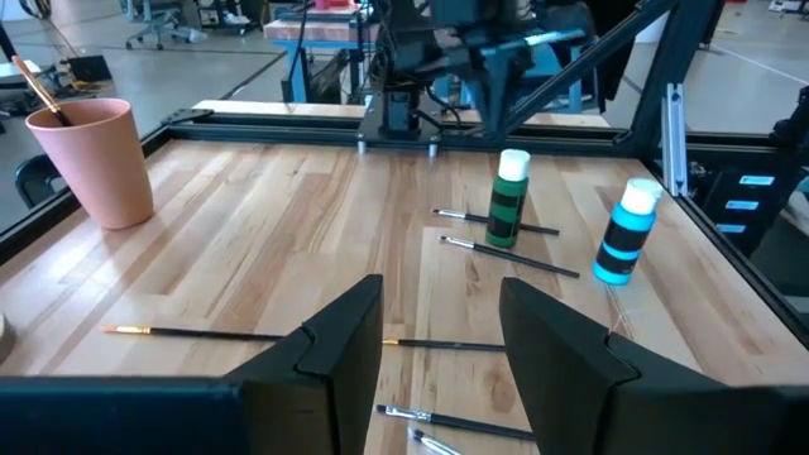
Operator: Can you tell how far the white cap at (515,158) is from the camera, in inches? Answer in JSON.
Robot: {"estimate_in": 15.0}
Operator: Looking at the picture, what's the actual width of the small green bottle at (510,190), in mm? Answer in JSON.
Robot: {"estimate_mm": 30}
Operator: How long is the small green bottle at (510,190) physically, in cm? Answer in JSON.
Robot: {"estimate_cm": 9.9}
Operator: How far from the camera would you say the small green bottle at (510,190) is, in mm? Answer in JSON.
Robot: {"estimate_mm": 390}
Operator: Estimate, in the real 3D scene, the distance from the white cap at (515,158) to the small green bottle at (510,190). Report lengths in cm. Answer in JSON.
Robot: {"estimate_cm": 3.0}
